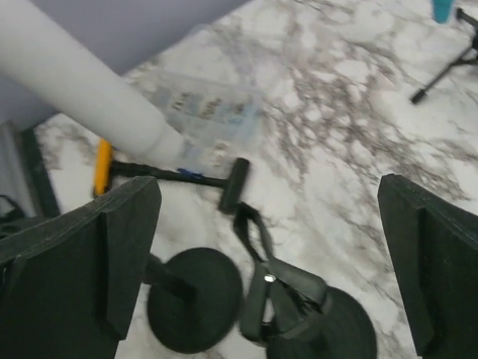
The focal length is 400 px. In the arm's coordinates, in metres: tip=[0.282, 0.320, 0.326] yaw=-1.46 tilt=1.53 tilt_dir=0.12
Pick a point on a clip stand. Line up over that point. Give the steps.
Clip stand: pixel (312, 306)
Spot straight below the gripper: (300, 266)
Error right in the image ≈ 0.004 m
Error up in the image ≈ -0.019 m
Image right, in the arm's axes = (cos(yaw), sin(yaw)) = (cos(-1.46), sin(-1.46)) = (0.111, -0.994)
Image up, in the arm's axes = (-sin(yaw), cos(yaw)) = (0.994, 0.111)
Move = error right × image right + error up × image up = 0.004 × (0.111, -0.994) + (-0.019) × (0.994, 0.111) = (-0.018, -0.006) m
New position = tip + move = (0.282, 0.320) + (-0.018, -0.006) = (0.264, 0.314) m
Distance to move = √((-0.018)² + (-0.006)²) = 0.019 m
Lined up before moving (within 0.02 m)? 0.019 < 0.02, so yes
